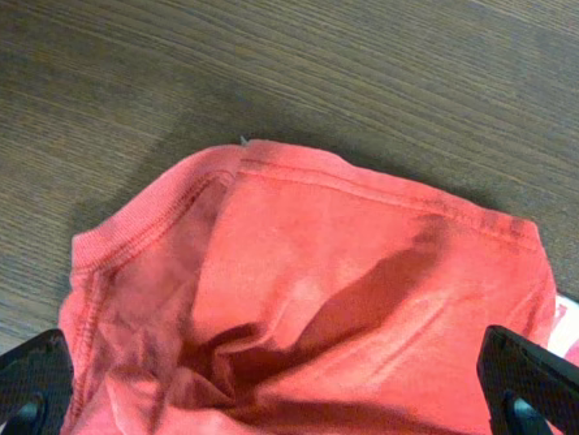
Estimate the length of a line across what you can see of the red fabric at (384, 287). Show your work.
Real span ≈ 25.0 cm
Edge pixels: (73, 287), (553, 287)
Span in pixels = 553 − 73 = 480 px
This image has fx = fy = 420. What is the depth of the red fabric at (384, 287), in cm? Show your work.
Distance = focal length × real span ÷ span in pixels = 420 × 25.0 ÷ 480 = 21.9 cm
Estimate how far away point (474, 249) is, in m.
0.217
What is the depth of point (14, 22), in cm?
23.1
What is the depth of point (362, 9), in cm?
25.7
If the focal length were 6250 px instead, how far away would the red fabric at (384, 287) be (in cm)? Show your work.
Distance = focal length × real span ÷ span in pixels = 6250 × 25.0 ÷ 480 = 325.5 cm
